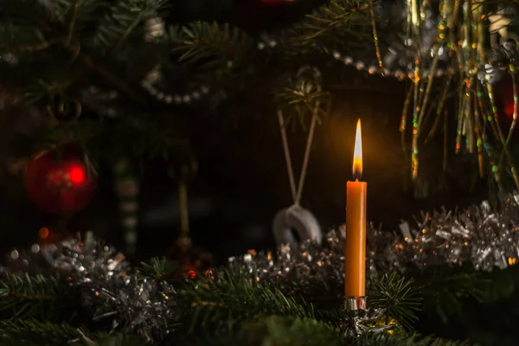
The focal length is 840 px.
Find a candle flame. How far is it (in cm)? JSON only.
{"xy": [357, 153], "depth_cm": 51.0}
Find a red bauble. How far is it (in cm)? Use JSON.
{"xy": [60, 182], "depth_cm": 72.1}
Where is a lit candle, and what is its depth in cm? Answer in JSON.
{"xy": [356, 227], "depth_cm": 48.8}
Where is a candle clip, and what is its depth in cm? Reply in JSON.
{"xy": [362, 317], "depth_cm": 48.0}
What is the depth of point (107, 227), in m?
0.918
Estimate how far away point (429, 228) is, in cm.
58.1
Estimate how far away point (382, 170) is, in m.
0.712
